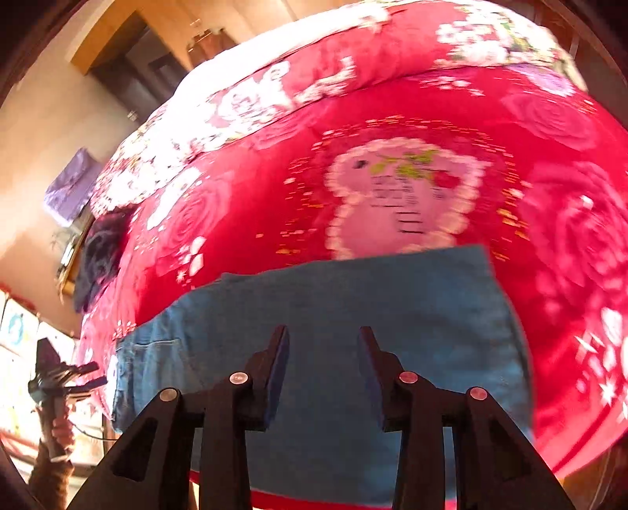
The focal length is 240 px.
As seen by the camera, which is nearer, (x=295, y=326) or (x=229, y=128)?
(x=295, y=326)

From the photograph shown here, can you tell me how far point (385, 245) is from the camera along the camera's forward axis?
25.3cm

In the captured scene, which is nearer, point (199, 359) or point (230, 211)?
point (199, 359)

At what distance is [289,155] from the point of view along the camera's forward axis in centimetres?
40.9

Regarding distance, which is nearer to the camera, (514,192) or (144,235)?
(514,192)

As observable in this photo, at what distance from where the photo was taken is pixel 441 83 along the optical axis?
357 mm

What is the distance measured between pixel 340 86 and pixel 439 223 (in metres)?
0.41

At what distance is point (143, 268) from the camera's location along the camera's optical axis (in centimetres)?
47.8

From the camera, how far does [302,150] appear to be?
400 mm

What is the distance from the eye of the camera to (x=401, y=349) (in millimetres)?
181

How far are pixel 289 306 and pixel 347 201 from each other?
0.15 meters

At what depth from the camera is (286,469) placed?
166 mm

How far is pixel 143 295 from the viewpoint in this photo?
427mm

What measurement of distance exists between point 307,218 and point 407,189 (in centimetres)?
13.6

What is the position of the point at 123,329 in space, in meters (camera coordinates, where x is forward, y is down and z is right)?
(0.421, 0.140, -0.469)

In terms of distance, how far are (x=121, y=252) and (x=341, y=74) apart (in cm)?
85.4

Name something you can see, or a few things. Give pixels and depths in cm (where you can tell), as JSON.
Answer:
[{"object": "blanket", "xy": [393, 117], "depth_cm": 35.0}, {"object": "dark garment", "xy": [101, 250]}, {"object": "pants", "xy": [393, 305], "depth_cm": 20.2}]

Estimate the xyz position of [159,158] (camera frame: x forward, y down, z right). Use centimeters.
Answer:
(56.9, -34.9, -49.8)
